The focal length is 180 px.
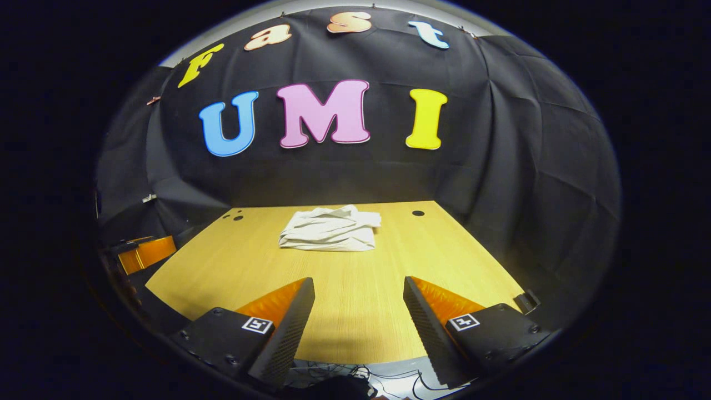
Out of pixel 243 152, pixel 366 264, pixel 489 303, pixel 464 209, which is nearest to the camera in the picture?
pixel 489 303

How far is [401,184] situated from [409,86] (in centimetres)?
49.4

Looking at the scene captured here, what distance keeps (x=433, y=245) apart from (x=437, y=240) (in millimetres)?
36

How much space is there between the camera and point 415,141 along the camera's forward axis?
0.667m

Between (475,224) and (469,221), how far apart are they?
37 mm

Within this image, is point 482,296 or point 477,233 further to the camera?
point 477,233

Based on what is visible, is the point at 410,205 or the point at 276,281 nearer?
the point at 276,281

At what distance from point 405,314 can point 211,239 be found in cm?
77.1

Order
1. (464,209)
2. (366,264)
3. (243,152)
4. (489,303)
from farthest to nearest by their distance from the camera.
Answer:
(464,209), (243,152), (366,264), (489,303)

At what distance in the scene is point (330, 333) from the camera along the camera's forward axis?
0.263 meters

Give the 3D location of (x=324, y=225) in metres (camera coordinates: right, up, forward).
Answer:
(-0.114, -0.086, 0.617)

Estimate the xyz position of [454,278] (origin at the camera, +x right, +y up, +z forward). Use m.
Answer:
(0.266, -0.226, 0.391)

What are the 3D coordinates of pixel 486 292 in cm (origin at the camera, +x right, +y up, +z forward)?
(34.0, -26.1, 31.4)

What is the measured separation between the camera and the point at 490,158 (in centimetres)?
66.0

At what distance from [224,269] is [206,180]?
22.48 inches

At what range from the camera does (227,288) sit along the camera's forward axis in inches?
13.50

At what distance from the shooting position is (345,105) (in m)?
0.563

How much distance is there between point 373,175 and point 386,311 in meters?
0.594

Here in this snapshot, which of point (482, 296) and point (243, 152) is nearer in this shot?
point (482, 296)

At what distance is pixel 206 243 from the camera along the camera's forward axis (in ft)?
1.708

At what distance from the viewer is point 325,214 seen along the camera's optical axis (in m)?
0.658

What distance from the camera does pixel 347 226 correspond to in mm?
610

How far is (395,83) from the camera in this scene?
0.517 m
